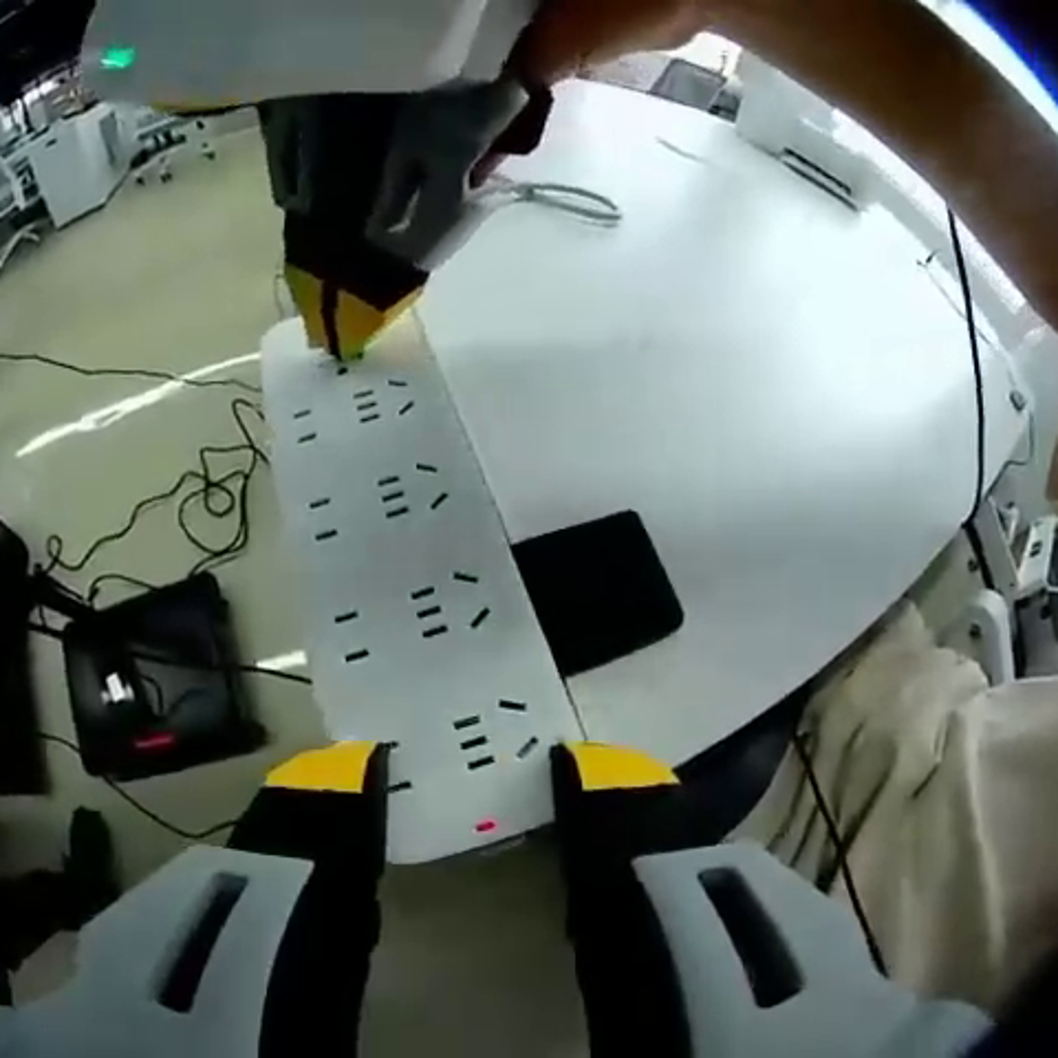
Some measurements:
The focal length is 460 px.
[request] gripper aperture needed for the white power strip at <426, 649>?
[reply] 2.7 inches.
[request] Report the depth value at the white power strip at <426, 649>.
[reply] 5.4 inches.
